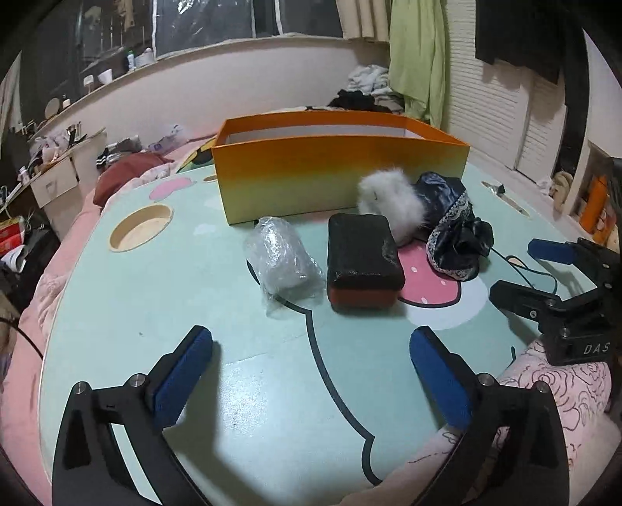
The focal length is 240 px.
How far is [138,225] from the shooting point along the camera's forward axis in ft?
0.682

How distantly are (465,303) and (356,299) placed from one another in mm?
78

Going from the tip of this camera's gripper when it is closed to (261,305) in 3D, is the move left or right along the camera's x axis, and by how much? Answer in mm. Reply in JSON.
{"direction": "left", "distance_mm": 28}

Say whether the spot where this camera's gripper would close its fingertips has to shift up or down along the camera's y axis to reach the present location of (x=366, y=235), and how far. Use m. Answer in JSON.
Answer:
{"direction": "up", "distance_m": 0.052}

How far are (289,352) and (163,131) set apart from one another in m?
1.585

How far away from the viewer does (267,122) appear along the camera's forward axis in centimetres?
24.7

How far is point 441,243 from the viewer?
14.5 centimetres

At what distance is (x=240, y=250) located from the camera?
169mm

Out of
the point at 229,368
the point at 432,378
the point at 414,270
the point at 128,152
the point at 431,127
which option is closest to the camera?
the point at 432,378

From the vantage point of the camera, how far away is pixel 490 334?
11.3 centimetres

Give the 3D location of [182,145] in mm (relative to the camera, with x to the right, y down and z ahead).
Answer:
(-768, -716, 1152)

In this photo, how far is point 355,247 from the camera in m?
0.127

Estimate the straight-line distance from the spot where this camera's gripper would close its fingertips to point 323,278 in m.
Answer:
0.032

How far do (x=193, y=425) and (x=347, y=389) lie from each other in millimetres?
76

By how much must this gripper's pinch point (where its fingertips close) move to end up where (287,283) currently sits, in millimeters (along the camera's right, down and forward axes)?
(-12, -25, 1)

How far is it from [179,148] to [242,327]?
1364mm

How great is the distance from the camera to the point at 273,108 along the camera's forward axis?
48.43 inches

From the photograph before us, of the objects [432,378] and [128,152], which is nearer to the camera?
[432,378]

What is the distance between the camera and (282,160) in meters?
0.157

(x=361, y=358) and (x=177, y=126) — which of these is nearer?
(x=361, y=358)

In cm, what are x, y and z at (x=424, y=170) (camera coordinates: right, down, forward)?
(10.6, -8.8, 19.2)

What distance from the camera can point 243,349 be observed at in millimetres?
115

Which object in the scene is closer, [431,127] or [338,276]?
[338,276]

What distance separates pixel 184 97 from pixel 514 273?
160.7 centimetres

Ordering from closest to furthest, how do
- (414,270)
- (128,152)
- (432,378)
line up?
(432,378)
(414,270)
(128,152)

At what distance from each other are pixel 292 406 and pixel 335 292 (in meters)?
0.059

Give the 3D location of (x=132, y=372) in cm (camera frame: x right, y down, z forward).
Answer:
(-10.0, 6.1, 9.7)
